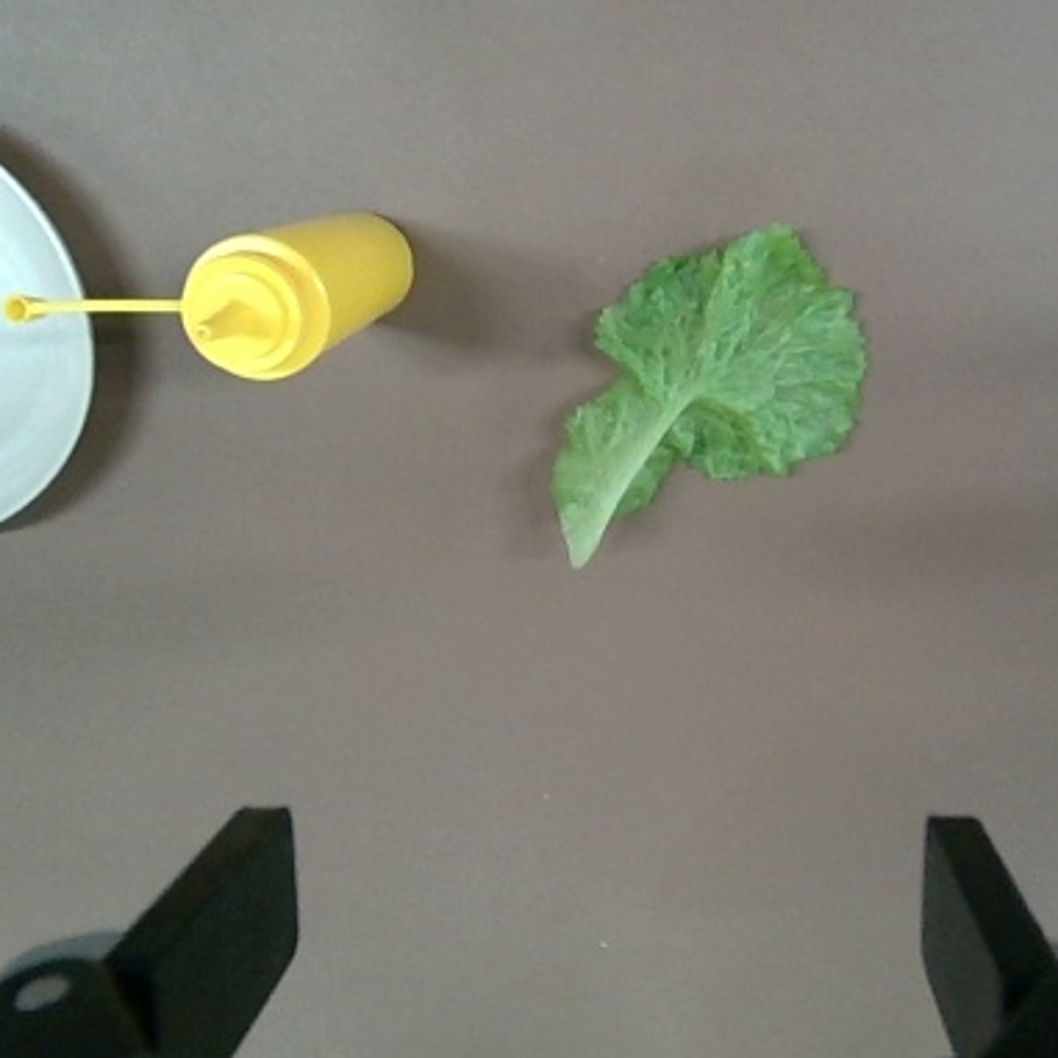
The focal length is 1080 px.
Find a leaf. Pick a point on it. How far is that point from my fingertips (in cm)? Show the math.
Where the fingertips would meet: at (619, 839), depth: about 16.4 cm
Leaf: at (734, 345), depth: about 48.1 cm
Ahead = object depth - fingertip depth = 48.1 - 16.4 = 31.7 cm
Right of the fingertips: about 3.1 cm
Down from the fingertips: about -10.6 cm
Total distance = sqrt(ahead^2 + right^2 + down^2) = sqrt(31.7^2 + 3.1^2 + (-10.6)^2) = 33.6 cm
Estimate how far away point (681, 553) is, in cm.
52.6
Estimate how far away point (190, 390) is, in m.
0.501
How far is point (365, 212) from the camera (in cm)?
48.1
